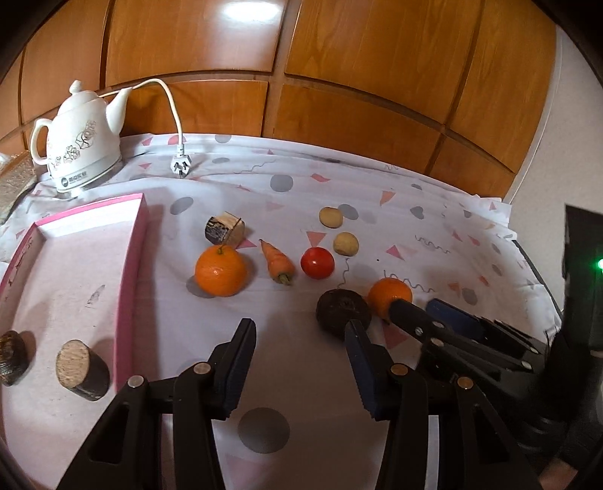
Q: How about the tomato, does it exceed 3 inches across? Answer yes or no.
A: No.
Q: How far does the tomato lie from the point of view of this shot? I need it in inches. Round it. Leave out the unit.
A: 8
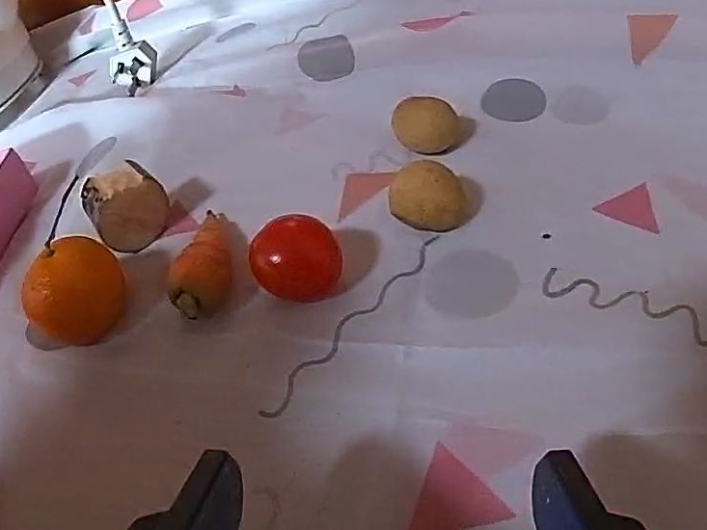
Q: How about the red tomato, does it exceed 0.6 inches across? Answer yes or no.
A: Yes.
Q: How far does the orange @ 73,282 lie from the point of view of this shot? I need it in inches. Round it. Leave out the unit.
A: 7
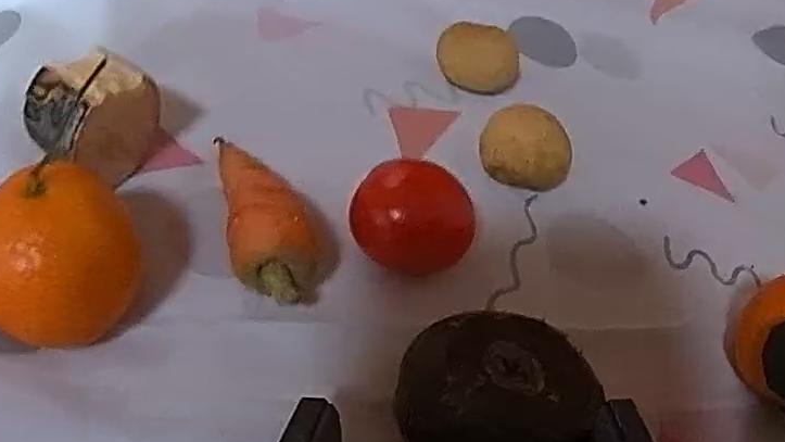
Q: How far does the tomato lie from the point of view of this shot? I need it in inches. Round it. Leave out the unit.
A: 6
